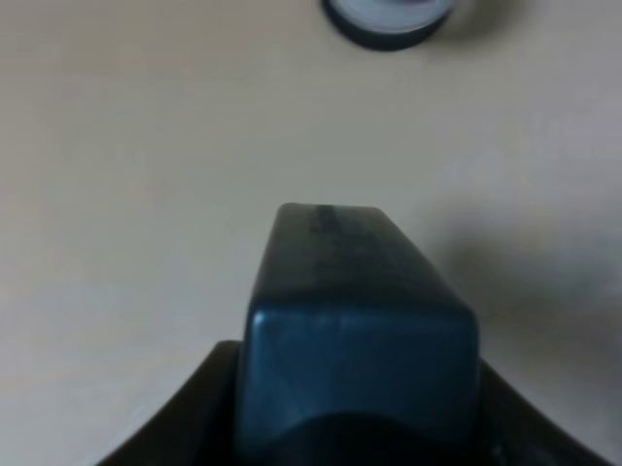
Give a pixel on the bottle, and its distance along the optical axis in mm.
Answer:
[359, 321], 79 mm

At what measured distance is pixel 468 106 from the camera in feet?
1.143

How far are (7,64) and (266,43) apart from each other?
149 mm

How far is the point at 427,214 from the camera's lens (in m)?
0.349

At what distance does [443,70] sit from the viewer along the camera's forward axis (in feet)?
1.140

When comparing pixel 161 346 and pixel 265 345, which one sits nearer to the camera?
pixel 265 345

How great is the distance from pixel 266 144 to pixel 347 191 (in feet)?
0.181

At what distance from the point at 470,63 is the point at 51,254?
10.58 inches

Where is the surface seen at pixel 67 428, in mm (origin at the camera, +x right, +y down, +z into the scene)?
(-146, 112, 348)

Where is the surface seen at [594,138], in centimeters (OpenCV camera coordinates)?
(16.4, -5.8, 35.1)

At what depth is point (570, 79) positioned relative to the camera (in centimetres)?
34.9

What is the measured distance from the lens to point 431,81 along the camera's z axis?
348 mm

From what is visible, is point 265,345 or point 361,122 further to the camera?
point 361,122

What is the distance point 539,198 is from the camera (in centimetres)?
35.1

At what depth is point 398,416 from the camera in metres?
0.080

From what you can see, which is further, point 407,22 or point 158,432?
point 407,22

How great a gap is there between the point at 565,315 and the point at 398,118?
0.153 metres

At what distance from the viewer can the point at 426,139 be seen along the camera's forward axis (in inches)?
13.71
